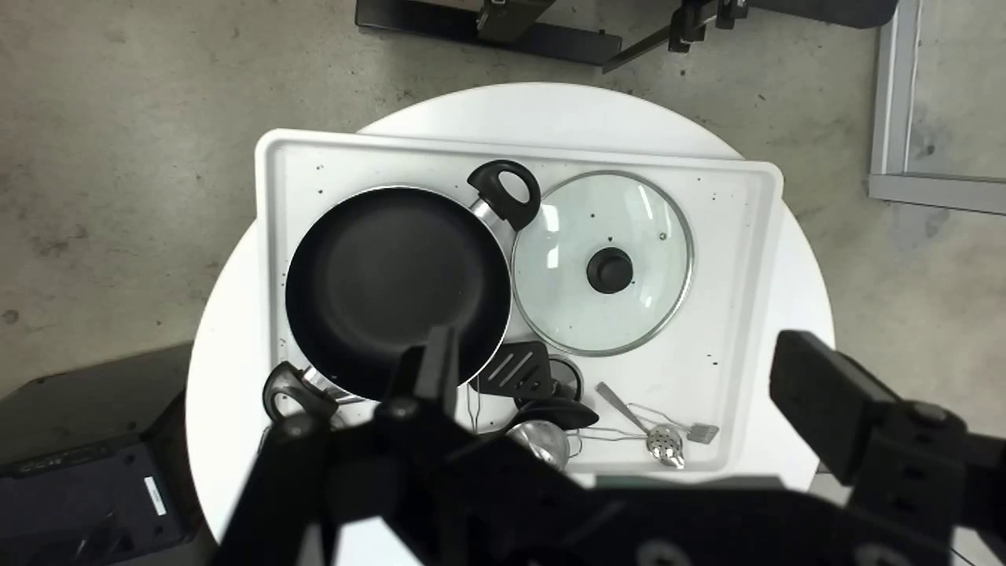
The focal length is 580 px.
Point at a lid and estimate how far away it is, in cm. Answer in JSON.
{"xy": [602, 248], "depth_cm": 75.3}
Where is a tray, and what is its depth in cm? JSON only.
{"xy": [686, 374], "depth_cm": 81.6}
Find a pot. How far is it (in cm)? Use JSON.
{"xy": [399, 270], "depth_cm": 73.5}
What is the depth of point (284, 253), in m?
0.717
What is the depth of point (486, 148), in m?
0.723
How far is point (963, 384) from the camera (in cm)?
191.2
